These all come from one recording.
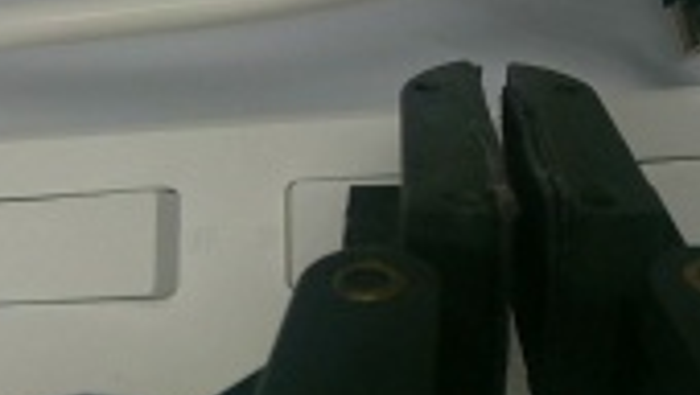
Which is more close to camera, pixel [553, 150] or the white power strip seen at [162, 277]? pixel [553, 150]
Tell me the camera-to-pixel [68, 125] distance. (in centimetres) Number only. 14.8
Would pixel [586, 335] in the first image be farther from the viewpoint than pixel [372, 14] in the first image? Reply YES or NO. NO
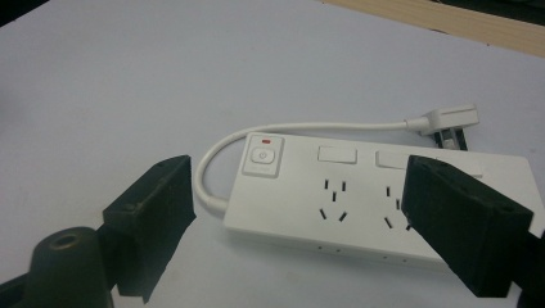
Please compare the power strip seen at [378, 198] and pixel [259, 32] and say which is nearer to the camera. power strip seen at [378, 198]
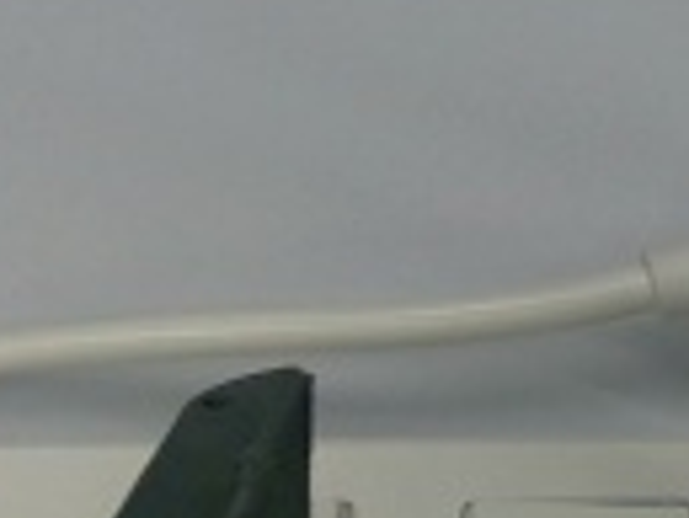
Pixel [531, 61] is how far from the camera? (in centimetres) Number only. 20.3
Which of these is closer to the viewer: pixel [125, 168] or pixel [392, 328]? pixel [392, 328]
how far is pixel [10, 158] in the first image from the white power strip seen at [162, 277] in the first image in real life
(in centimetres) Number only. 2.7
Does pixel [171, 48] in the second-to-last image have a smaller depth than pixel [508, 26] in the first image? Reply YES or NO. NO
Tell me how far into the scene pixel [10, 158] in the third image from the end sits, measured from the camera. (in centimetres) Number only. 12.2
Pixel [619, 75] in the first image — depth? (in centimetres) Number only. 13.3
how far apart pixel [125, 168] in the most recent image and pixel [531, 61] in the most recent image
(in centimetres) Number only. 7.2
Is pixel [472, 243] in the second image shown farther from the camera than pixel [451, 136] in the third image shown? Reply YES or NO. NO
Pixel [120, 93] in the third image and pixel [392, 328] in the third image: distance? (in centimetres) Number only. 7.9
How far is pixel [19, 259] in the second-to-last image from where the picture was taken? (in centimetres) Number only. 22.2
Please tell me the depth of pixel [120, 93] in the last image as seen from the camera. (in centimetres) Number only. 21.5
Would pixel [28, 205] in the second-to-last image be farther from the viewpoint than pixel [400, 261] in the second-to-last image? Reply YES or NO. YES
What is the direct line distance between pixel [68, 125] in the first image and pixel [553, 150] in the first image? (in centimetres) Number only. 9.3
